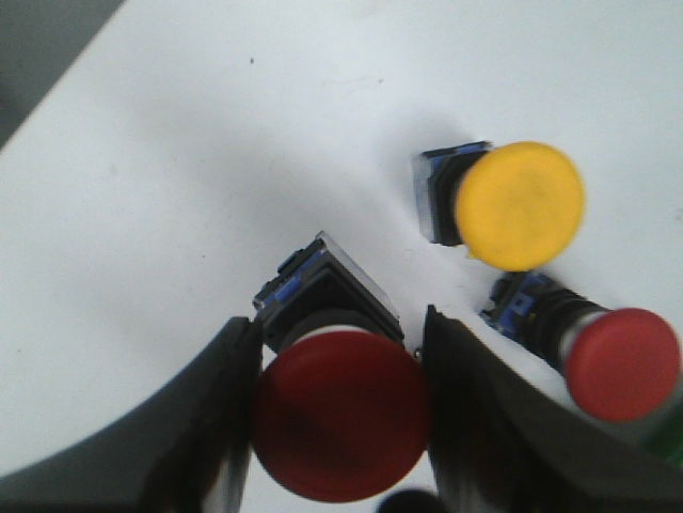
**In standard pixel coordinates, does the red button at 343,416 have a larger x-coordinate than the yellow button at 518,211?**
no

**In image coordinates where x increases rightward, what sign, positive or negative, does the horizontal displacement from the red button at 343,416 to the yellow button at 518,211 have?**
positive

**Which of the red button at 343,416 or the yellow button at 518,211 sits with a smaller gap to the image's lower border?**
the red button

